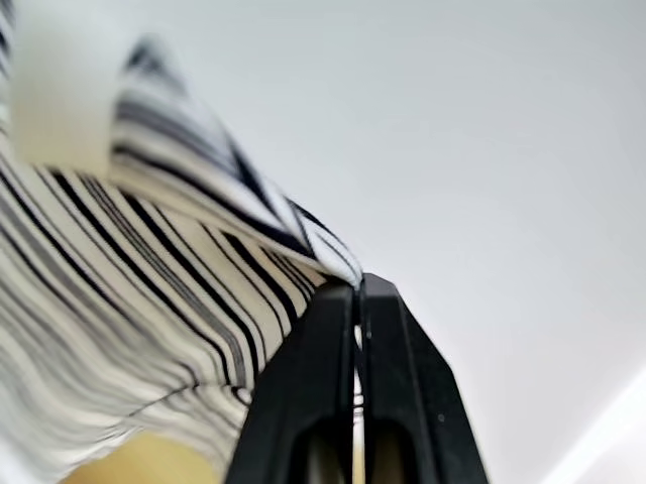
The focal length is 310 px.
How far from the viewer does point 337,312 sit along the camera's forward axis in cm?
7.2

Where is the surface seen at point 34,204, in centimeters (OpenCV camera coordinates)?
(-13.2, -2.5, 13.6)

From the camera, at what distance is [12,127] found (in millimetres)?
132

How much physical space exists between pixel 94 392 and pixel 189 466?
6.3 centimetres

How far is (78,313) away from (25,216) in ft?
0.163

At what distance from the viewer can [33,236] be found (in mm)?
138

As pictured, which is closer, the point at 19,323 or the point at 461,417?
the point at 461,417

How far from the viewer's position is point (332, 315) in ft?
0.233

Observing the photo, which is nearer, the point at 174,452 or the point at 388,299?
the point at 388,299

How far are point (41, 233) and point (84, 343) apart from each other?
57 mm

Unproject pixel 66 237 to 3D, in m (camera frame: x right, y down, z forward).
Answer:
(-0.119, -0.010, 0.138)

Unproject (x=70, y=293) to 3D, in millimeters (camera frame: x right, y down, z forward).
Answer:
(-124, 16, 146)

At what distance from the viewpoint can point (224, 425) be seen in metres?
0.144

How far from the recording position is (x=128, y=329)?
146 mm

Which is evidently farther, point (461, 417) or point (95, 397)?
point (95, 397)

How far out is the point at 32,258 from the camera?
0.139m

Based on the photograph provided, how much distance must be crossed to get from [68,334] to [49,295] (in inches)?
0.86

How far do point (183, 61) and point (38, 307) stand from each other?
0.226 m

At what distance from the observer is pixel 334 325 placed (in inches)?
2.70

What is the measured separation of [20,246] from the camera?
5.41 inches
